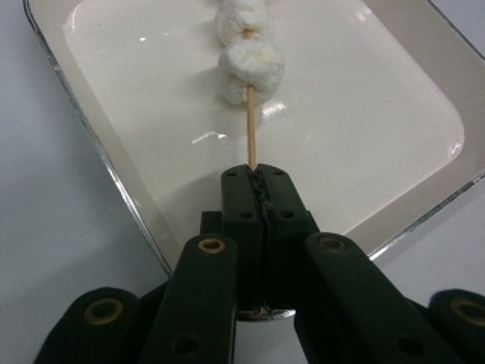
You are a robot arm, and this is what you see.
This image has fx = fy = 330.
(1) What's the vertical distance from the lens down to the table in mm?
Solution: 111
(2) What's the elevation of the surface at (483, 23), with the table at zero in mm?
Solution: 0
